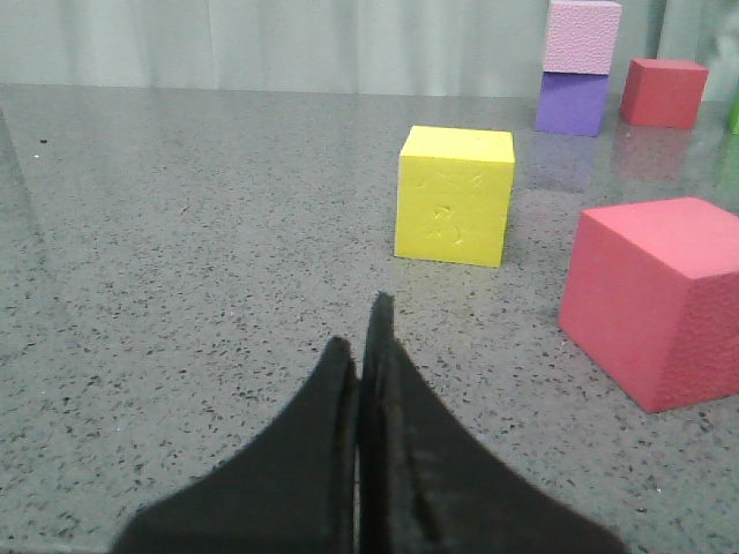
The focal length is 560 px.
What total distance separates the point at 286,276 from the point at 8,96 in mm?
567

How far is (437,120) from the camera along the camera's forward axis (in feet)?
2.011

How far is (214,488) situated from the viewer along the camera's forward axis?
6.4 cm

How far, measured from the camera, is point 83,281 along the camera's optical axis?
29.6 centimetres

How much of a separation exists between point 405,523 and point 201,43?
2.425 ft

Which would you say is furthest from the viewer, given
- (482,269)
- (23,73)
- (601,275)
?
(23,73)

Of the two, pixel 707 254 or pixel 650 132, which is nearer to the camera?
pixel 707 254

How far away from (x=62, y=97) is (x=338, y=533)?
73.7cm

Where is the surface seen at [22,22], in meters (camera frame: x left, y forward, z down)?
(0.434, 0.710, -0.285)

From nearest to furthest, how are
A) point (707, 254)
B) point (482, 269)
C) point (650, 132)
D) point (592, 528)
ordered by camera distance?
point (592, 528), point (707, 254), point (482, 269), point (650, 132)

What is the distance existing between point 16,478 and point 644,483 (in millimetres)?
204

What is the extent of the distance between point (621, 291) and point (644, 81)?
0.445 m

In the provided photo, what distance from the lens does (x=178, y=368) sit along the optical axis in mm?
234

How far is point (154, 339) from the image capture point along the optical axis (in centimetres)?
25.1

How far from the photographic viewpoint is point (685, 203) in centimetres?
24.9

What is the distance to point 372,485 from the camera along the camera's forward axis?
3.72 inches

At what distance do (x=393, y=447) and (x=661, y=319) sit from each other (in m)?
0.159

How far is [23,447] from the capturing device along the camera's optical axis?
0.641ft

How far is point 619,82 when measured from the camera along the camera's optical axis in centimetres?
71.1

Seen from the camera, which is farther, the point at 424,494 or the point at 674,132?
the point at 674,132

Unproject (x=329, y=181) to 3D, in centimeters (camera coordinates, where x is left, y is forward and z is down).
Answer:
(3.2, 43.8, -5.4)

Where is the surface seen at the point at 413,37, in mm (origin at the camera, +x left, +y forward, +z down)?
(-54, 703, -265)

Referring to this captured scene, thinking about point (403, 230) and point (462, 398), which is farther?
point (403, 230)
